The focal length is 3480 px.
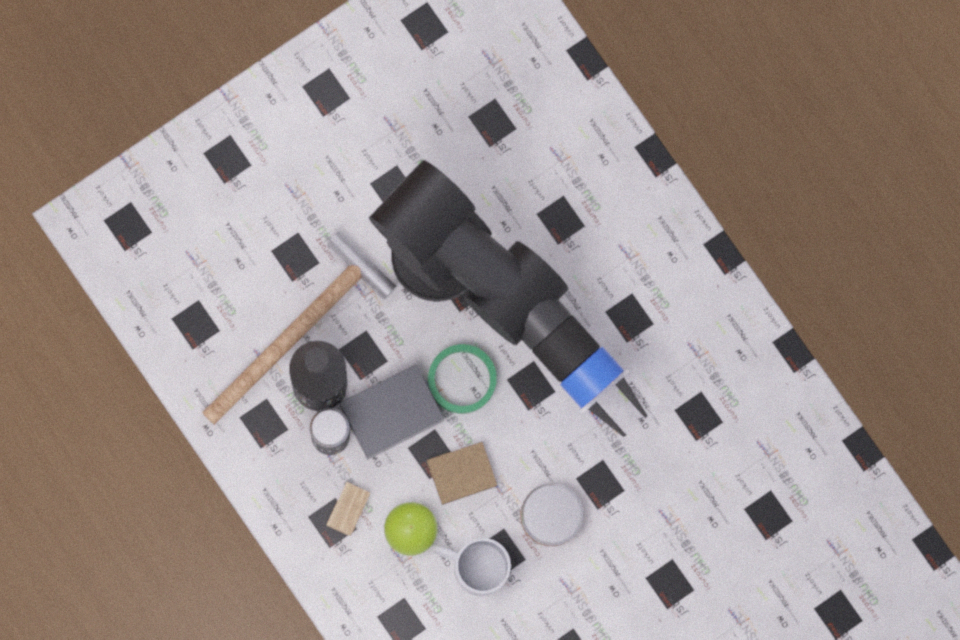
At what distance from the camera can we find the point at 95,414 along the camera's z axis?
568.7cm

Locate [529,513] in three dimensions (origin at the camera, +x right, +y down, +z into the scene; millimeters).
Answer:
(67, 262, 4715)

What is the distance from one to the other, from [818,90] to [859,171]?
0.152 m

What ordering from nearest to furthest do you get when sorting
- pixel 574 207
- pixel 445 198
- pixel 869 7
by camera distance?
pixel 445 198 < pixel 574 207 < pixel 869 7

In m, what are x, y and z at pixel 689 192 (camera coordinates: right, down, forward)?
(0.290, -0.176, 4.812)

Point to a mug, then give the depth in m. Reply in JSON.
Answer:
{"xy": [478, 566], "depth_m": 4.735}

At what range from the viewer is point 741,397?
477.9 cm

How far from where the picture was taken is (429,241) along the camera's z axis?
4.511 metres

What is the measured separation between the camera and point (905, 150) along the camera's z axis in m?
5.783

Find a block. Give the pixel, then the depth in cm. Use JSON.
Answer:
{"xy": [348, 509], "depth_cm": 471.7}

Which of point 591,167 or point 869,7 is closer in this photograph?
point 591,167

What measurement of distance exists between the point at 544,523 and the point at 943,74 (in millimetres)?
1457

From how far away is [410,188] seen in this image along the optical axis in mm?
4512

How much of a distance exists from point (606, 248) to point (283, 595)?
113.4cm

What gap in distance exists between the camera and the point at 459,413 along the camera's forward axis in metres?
4.758

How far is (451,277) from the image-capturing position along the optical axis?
4607 mm

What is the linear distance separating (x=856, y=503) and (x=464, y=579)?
1.797ft

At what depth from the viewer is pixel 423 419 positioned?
15.460 ft

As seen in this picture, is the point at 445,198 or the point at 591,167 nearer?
the point at 445,198
